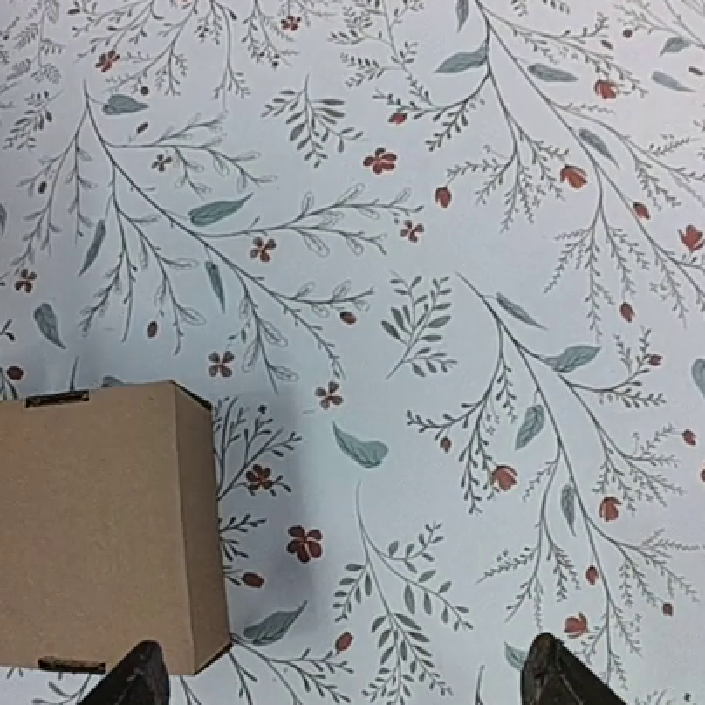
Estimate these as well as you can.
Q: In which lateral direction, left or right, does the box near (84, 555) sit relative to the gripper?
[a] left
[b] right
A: a
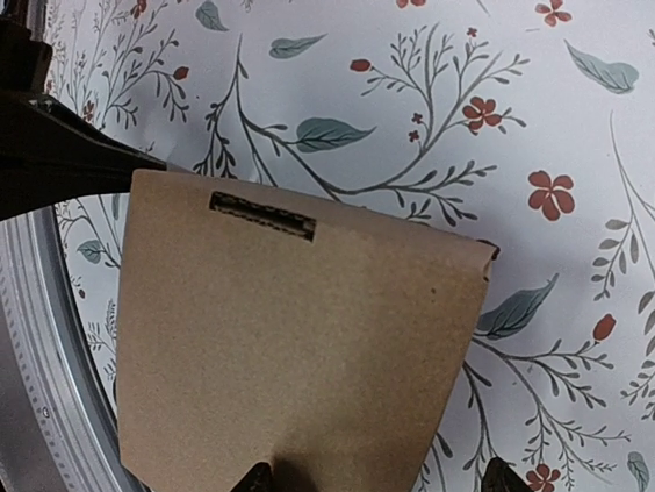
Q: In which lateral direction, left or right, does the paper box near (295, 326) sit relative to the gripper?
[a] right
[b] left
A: b
